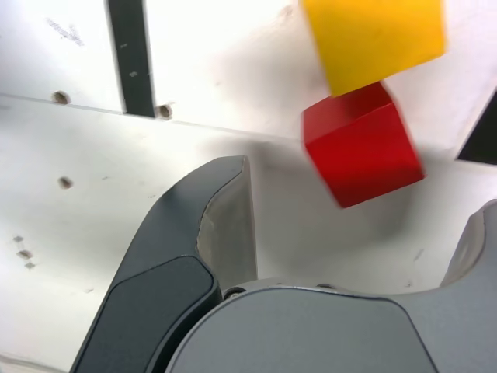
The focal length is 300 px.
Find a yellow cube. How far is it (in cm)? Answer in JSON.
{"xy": [376, 39], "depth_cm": 10.2}
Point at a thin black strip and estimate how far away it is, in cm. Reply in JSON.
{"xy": [130, 54], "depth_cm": 15.9}
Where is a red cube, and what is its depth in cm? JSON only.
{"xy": [362, 144], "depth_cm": 12.5}
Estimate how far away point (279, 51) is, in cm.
14.7
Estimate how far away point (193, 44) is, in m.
0.151
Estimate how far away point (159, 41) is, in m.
0.153
